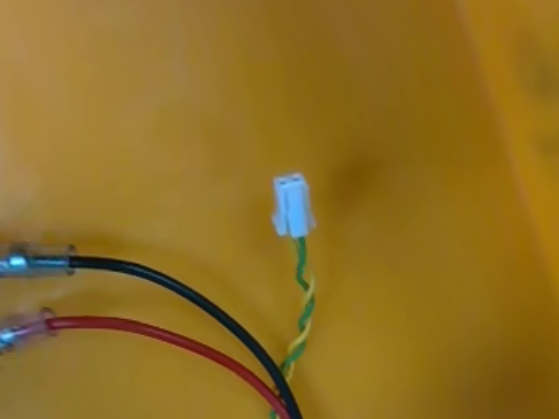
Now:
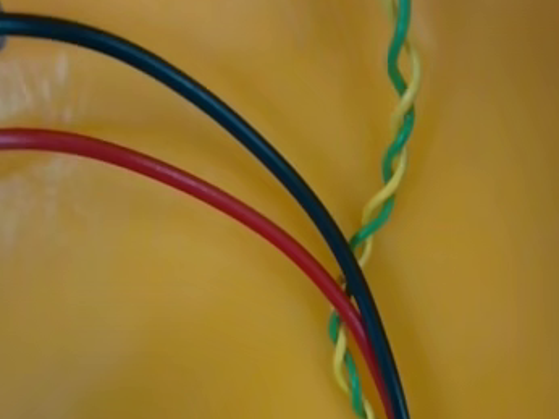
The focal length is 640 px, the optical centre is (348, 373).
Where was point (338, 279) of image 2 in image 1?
[273, 388]
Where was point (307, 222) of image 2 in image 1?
[254, 358]
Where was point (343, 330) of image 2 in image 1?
[278, 416]
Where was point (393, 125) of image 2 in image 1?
[302, 304]
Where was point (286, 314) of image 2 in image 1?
[243, 409]
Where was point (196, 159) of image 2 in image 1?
[186, 325]
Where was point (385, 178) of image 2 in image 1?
[300, 330]
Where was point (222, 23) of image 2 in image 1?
[201, 254]
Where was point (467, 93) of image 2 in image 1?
[345, 285]
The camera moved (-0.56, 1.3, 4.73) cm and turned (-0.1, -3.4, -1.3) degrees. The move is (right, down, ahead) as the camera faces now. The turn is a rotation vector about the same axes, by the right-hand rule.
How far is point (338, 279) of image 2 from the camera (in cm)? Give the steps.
Match in image 1: (273, 388)
Lens distortion: small
Corrected for the turn = (273, 388) rotated by (0.1, 3.4, 1.3) degrees = (311, 386)
Shift in y = 386 - 279 = 107 px
Pixels from centre = 386 - 373 = 13 px
Depth = (focal length * move down - pixels from centre * move ahead) / shift = (640 * 1.3 - 13 * 4.73) / 107 = (832 - 61.49) / 107 = 770.51 / 107 = 7.2 cm
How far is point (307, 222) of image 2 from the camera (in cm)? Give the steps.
Match in image 1: (254, 358)
Lens distortion: small
Corrected for the turn = (254, 358) rotated by (0.1, 3.4, 1.3) degrees = (293, 355)
Shift in y = 355 - 222 = 133 px
Pixels from centre = 355 - 373 = -18 px
Depth = (focal length * move down - pixels from centre * move ahead) / shift = (640 * 1.3 - (-18) * 4.73) / 133 = (832 - (-85.14)) / 133 = 917.14 / 133 = 6.9 cm
